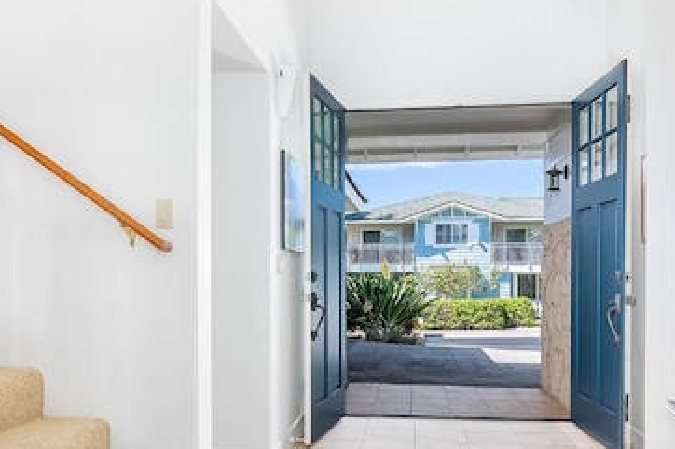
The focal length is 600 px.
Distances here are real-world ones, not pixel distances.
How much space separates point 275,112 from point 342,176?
134 cm

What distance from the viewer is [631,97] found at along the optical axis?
12.6 ft

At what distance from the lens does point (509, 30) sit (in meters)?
4.55

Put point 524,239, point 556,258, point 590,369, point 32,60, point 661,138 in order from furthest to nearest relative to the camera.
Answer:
point 524,239, point 556,258, point 590,369, point 32,60, point 661,138

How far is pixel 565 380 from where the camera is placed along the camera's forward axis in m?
4.92

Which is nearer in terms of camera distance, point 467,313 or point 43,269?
point 43,269

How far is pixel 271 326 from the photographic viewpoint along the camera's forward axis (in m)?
3.27

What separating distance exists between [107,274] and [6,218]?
459 millimetres

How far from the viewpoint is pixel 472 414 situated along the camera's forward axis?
4.60 m

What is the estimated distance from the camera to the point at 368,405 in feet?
16.1

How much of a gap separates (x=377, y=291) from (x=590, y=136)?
234 inches

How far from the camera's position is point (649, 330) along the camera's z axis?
207cm

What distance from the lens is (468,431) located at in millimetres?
4131

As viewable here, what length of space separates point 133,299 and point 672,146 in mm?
1964

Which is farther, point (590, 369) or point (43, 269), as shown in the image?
point (590, 369)

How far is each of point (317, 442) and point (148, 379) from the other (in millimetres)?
1845

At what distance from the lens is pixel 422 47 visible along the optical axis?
463 centimetres

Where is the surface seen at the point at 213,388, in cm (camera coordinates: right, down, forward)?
(-70, 93, 329)

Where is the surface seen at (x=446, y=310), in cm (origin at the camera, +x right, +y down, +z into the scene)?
(241, 192, 1302)

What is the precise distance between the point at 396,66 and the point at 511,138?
8.54ft

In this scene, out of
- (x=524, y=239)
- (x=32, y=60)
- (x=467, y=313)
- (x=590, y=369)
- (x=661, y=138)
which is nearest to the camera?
(x=661, y=138)

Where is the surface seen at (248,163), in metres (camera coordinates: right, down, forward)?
(-0.49, -0.33, 3.36)
